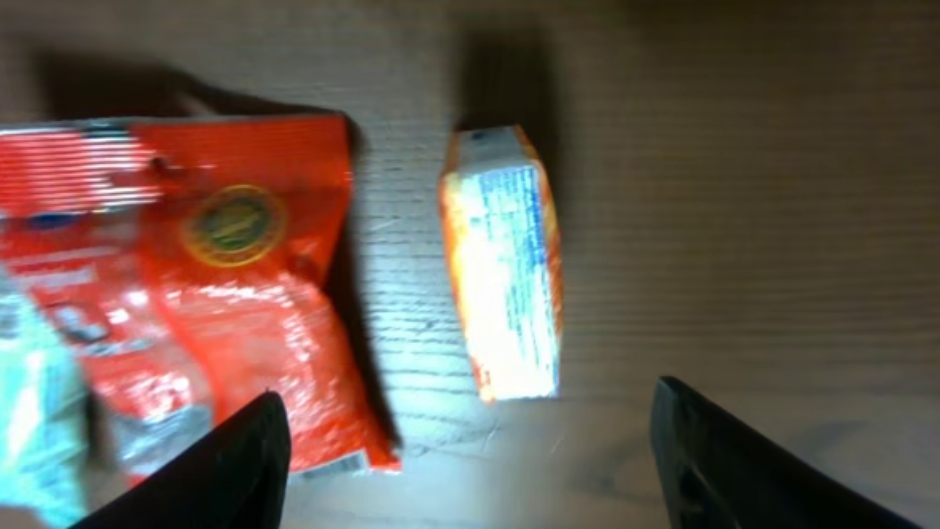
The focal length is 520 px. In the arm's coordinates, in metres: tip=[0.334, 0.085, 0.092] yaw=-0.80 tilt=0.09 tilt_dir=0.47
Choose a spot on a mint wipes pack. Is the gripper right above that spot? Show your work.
Mint wipes pack: pixel (18, 380)
Where the gripper would land: (452, 302)
Offset right in the image ≈ -0.158 m
Offset up in the image ≈ -0.045 m
Image right, in the arm's axes = (cos(yaw), sin(yaw)) = (cos(-0.80), sin(-0.80)) = (0.697, -0.717)
Image up, in the arm's axes = (-sin(yaw), cos(yaw)) = (0.717, 0.697)
Move = offset right · image right + offset up · image up = -0.158 · (0.697, -0.717) + (-0.045) · (0.717, 0.697) = (-0.142, 0.082) m
Target = tip + move = (0.334, 0.085) + (-0.142, 0.082) = (0.192, 0.167) m
Distance to move = √((-0.142)² + 0.082²) = 0.164 m
Lined up (within 0.02 m)? 0.164 ≥ 0.02, so no
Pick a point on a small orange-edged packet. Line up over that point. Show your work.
Small orange-edged packet: pixel (499, 220)
Where the gripper would land: (452, 302)
Offset right in the image ≈ 0.012 m
Offset up in the image ≈ 0.025 m
Image right, in the arm's axes = (cos(yaw), sin(yaw)) = (cos(-0.80), sin(-0.80)) = (0.697, -0.717)
Image up, in the arm's axes = (-sin(yaw), cos(yaw)) = (0.717, 0.697)
Move = offset right · image right + offset up · image up = 0.012 · (0.697, -0.717) + 0.025 · (0.717, 0.697) = (0.026, 0.009) m
Target = tip + move = (0.334, 0.085) + (0.026, 0.009) = (0.360, 0.094) m
Distance to move = √(0.026² + 0.009²) = 0.028 m
Lined up before the move (within 0.02 m)? 0.028 ≥ 0.02, so no
